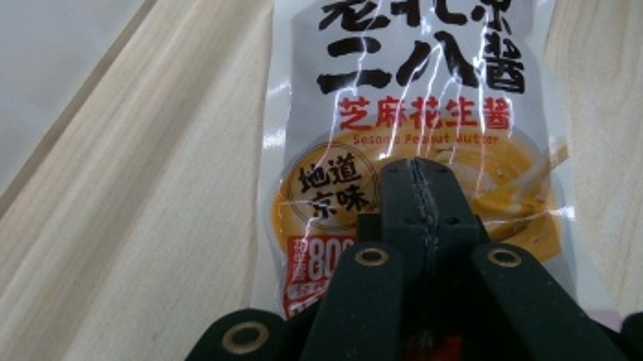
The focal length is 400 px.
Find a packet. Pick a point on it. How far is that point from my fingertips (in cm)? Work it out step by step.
Where the fingertips would meet: at (412, 194), depth ≈ 11.4 cm
Packet: at (411, 78), depth ≈ 10.6 cm
Forward = object depth − fingertip depth = 10.6 − 11.4 = -0.8 cm
Right of the fingertips ≈ -0.1 cm
Down from the fingertips ≈ -3.1 cm
Straight-line distance = √(forward² + right² + down²) = √((-0.8)² + (-0.1)² + (-3.1)²) = 3.2 cm
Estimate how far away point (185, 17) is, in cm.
12.6
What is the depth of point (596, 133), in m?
0.129
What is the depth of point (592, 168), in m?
0.125
